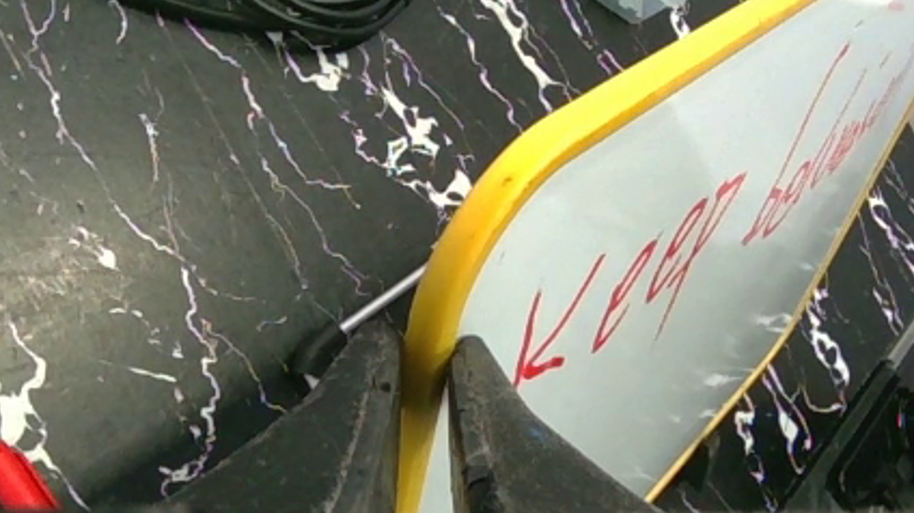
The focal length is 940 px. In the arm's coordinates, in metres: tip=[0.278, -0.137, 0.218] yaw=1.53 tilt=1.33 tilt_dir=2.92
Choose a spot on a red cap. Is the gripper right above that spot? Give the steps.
Red cap: pixel (5, 470)
Spot straight below the gripper: (420, 344)
Gap right in the picture ≈ -0.015 m
Gap up in the picture ≈ 0.001 m
Picture right, in the arm's axes = (cos(yaw), sin(yaw)) = (cos(1.53), sin(1.53)) = (0.041, 0.999)
Picture up, in the arm's axes = (-sin(yaw), cos(yaw)) = (-0.999, 0.041)
Move = gap right * picture right + gap up * picture up = -0.015 * (0.041, 0.999) + 0.001 * (-0.999, 0.041) = (-0.002, -0.015) m
New position = tip + move = (0.278, -0.137) + (-0.002, -0.015) = (0.276, -0.152) m
Length of the move = sqrt((-0.002)^2 + (-0.015)^2) = 0.015 m
Lined up (within 0.02 m)? 0.015 < 0.02, so yes
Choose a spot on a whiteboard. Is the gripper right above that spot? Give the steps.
Whiteboard: pixel (645, 229)
Spot straight below the gripper: (420, 344)
Gap right in the picture ≈ 0.054 m
Gap up in the picture ≈ 0.033 m
Picture right, in the arm's axes = (cos(yaw), sin(yaw)) = (cos(1.53), sin(1.53)) = (0.041, 0.999)
Picture up, in the arm's axes = (-sin(yaw), cos(yaw)) = (-0.999, 0.041)
Move = gap right * picture right + gap up * picture up = 0.054 * (0.041, 0.999) + 0.033 * (-0.999, 0.041) = (-0.031, 0.055) m
New position = tip + move = (0.278, -0.137) + (-0.031, 0.055) = (0.247, -0.082) m
Length of the move = sqrt((-0.031)^2 + 0.055^2) = 0.063 m
Lined up (within 0.02 m)? 0.063 >= 0.02, so no
